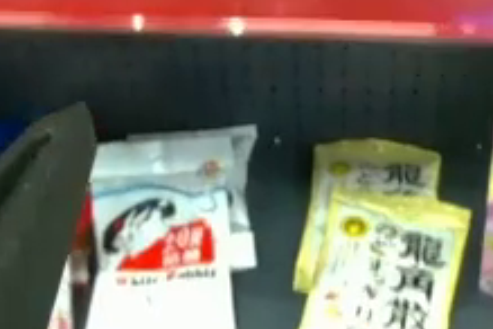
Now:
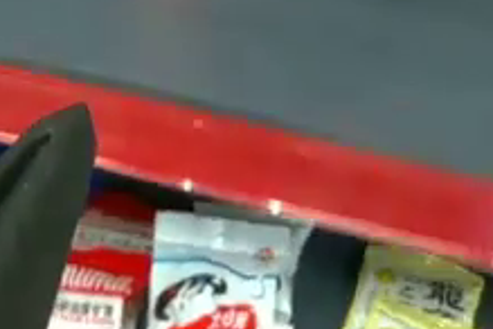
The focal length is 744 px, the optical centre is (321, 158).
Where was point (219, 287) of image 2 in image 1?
[167, 209]
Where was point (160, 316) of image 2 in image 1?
[110, 250]
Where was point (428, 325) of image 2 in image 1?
[391, 206]
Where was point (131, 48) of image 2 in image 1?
out of view
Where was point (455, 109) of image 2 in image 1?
out of view
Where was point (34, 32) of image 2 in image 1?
out of view
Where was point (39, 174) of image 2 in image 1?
on the gripper
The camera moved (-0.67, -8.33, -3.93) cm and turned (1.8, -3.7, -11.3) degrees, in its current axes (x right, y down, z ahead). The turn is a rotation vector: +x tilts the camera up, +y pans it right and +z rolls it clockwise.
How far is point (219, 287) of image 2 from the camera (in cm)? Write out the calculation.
Match in image 1: (167, 209)
Lens distortion: small
Corrected for the turn = (167, 209) rotated by (-1.8, 3.7, 11.3) degrees = (207, 205)
Disparity in y = 205 - 287 = -82 px
Pixels from centre = 205 - 158 = 47 px
Depth = (focal length * move down - pixels from centre * move ahead) / disparity = (744 * (-8.33) - 47 * (-3.93)) / (-82) = (-6197.52 - (-184.71)) / (-82) = -6012.81 / (-82) = 73.3 cm
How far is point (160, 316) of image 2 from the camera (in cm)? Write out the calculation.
Match in image 1: (110, 250)
Lens distortion: small
Corrected for the turn = (110, 250) rotated by (-1.8, 3.7, 11.3) degrees = (144, 234)
Disparity in y = 234 - 316 = -82 px
Pixels from centre = 234 - 158 = 76 px
Depth = (focal length * move down - pixels from centre * move ahead) / disparity = (744 * (-8.33) - 76 * (-3.93)) / (-82) = (-6197.52 - (-298.68)) / (-82) = -5898.84 / (-82) = 71.9 cm
